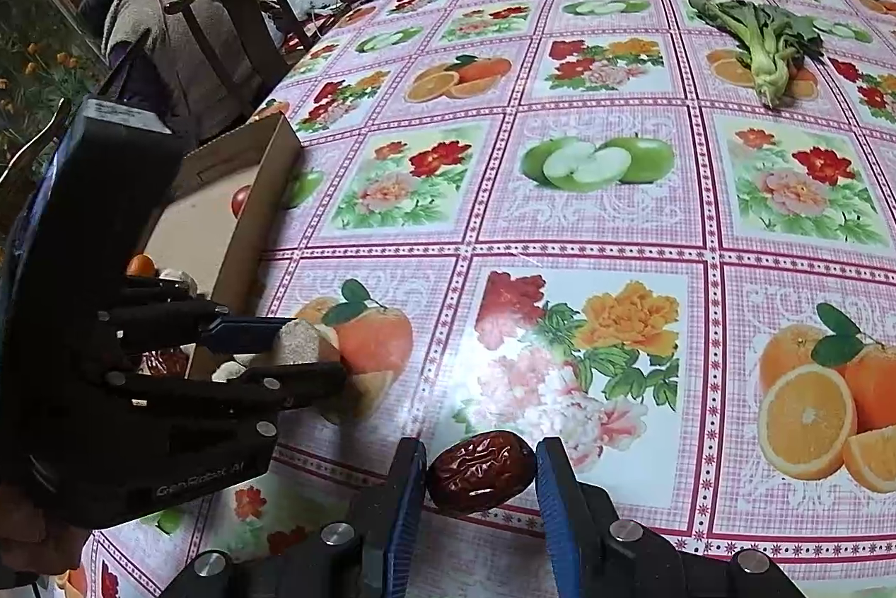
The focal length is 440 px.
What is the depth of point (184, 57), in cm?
83.8
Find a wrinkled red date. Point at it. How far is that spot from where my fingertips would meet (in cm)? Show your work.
Where the fingertips would meet: pixel (481, 458), depth ≈ 12.9 cm
Wrinkled red date: pixel (487, 469), depth ≈ 11.5 cm
Forward = object depth − fingertip depth = 11.5 − 12.9 = -1.4 cm
Right of the fingertips ≈ 0.2 cm
Down from the fingertips ≈ -0.1 cm
Straight-line distance = √(forward² + right² + down²) = √((-1.4)² + 0.2² + (-0.1)²) = 1.4 cm
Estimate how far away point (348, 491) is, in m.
0.181
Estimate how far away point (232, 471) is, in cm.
11.6
